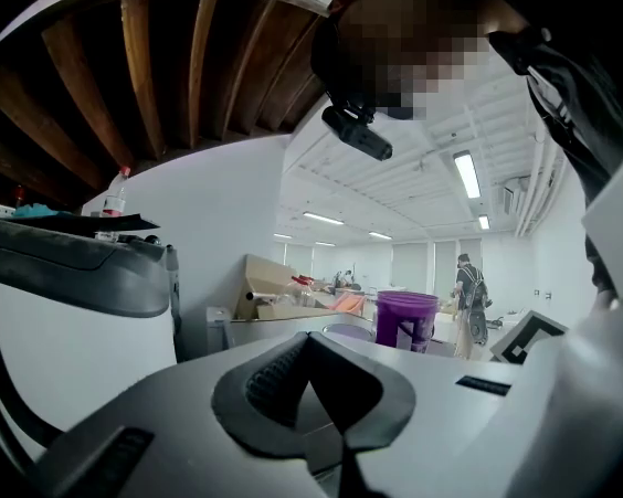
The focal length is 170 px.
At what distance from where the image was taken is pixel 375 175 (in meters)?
2.49

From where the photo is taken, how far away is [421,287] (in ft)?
14.92

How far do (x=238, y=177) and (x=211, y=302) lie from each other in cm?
112.5

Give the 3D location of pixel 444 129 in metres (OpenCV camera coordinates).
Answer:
(1.444, -1.289, 1.292)

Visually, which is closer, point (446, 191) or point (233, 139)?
point (233, 139)

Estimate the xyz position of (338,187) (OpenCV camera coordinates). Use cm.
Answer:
(49.5, -113.1, 291.5)

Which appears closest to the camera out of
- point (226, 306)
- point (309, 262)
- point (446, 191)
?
point (226, 306)

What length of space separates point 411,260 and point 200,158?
220.26 inches

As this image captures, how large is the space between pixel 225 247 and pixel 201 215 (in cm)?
33.5

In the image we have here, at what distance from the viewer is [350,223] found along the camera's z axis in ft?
15.45

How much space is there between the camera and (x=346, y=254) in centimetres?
580.7

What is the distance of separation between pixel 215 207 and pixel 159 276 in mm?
1210

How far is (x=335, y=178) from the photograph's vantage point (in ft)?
9.04

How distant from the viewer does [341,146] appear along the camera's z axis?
1.92 metres

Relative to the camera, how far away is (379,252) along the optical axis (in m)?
5.38

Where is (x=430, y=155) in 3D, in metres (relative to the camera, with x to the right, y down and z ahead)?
(1.308, -1.033, 1.471)

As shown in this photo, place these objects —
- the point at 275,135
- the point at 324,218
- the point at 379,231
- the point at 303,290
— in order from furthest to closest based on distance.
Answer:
the point at 379,231 → the point at 324,218 → the point at 275,135 → the point at 303,290

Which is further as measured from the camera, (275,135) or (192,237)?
(275,135)

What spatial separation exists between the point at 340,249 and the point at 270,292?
470.5 cm

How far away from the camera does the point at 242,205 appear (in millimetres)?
1412

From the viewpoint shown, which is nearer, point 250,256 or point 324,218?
point 250,256

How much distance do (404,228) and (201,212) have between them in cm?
507.9

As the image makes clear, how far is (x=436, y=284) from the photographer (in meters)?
4.38
